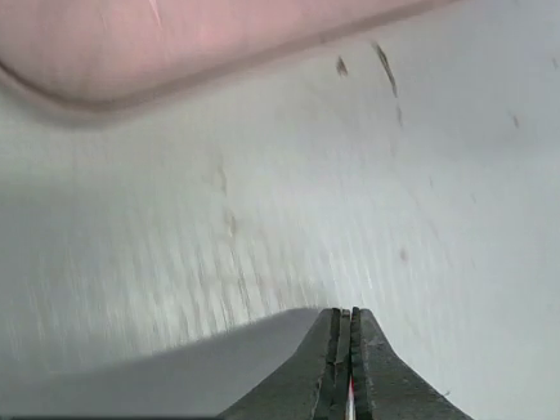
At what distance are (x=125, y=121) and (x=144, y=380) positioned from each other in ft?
0.202

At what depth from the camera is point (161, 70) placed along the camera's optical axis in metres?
0.135

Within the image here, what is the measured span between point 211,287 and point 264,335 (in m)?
0.018

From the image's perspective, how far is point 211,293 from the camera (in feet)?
0.461

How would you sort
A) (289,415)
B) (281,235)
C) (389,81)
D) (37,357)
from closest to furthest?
(289,415) → (37,357) → (281,235) → (389,81)

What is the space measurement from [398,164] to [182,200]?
0.065 metres

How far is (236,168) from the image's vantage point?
0.149 metres

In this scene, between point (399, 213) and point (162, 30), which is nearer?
point (162, 30)

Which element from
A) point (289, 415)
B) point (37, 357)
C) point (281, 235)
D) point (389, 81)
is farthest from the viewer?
point (389, 81)

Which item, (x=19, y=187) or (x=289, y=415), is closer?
(x=289, y=415)

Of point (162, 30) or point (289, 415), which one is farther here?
point (162, 30)

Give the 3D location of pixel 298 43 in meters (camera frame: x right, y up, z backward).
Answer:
(0.006, 0.045, -0.157)

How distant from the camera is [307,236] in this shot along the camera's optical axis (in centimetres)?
15.2

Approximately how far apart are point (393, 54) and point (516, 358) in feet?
0.343

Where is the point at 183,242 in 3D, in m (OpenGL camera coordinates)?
(-0.023, -0.009, -0.141)

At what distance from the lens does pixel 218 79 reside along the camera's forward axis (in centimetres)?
15.2

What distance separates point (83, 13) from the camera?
0.129 m

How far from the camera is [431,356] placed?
0.518ft

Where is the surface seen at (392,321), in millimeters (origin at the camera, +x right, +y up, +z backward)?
(33, -32, -156)

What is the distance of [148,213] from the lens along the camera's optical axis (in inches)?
5.48

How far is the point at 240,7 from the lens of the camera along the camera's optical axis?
143mm

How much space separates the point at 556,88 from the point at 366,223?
0.099 metres

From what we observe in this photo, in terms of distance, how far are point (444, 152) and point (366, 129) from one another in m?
0.028
